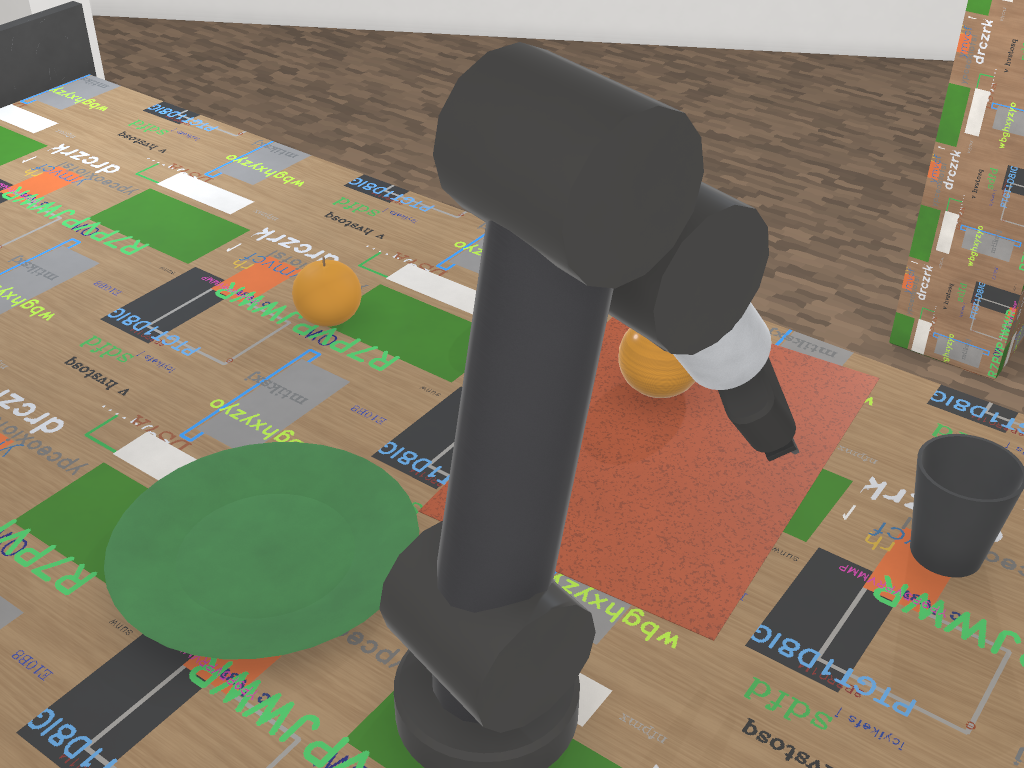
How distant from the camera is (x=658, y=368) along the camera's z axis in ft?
3.70

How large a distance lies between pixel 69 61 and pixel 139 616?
111.7 cm

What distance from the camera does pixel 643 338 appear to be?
3.726 feet

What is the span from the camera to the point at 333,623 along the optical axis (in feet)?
3.02

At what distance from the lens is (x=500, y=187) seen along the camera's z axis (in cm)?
62.9

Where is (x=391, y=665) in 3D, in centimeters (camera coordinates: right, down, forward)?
(-8.9, 20.9, 90.9)

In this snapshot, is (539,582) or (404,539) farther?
(404,539)

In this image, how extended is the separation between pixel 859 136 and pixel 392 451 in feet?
8.11

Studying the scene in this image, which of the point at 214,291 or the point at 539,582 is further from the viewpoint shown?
the point at 214,291

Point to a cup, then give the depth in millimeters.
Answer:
(952, 518), 942 millimeters

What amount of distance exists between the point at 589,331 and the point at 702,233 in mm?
91

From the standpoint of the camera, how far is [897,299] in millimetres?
2594

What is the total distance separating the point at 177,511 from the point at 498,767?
378 millimetres

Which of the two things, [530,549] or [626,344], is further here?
[626,344]

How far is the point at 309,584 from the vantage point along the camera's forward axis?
969 millimetres

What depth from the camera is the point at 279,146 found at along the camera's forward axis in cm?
161.2

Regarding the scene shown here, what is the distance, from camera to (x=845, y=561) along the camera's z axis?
3.280ft

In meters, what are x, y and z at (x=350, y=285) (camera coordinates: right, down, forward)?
(-0.164, -0.100, 1.241)
